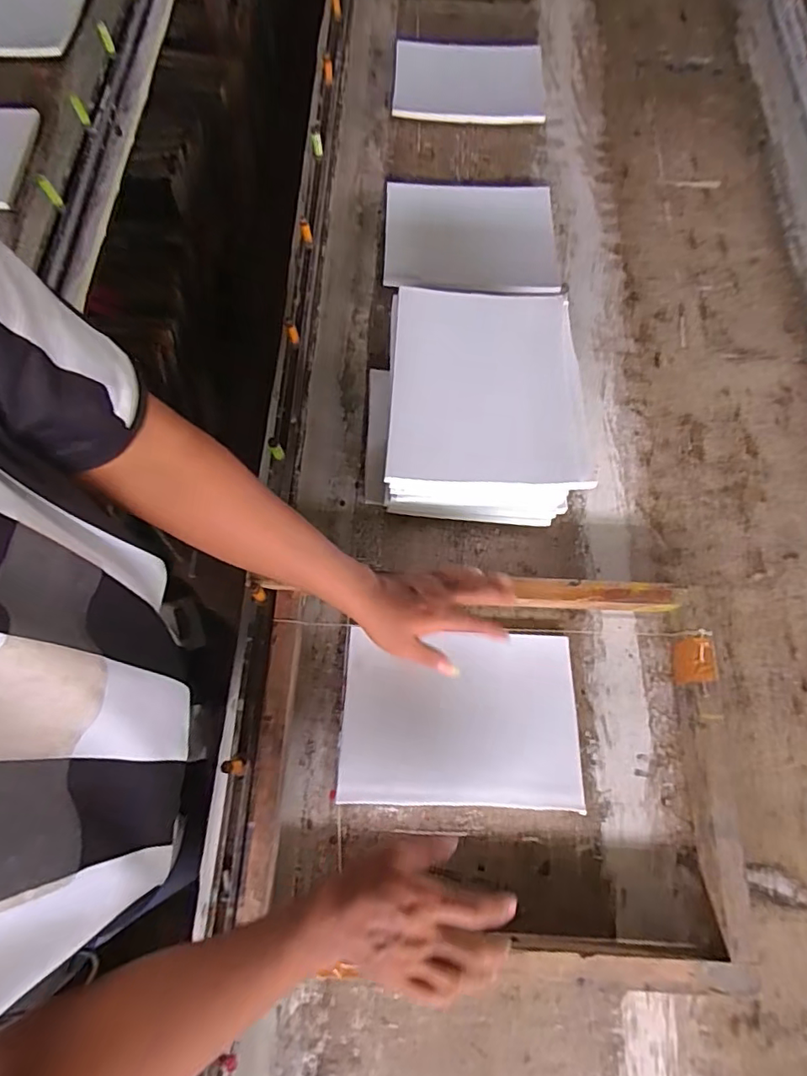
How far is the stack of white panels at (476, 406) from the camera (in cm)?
70.0
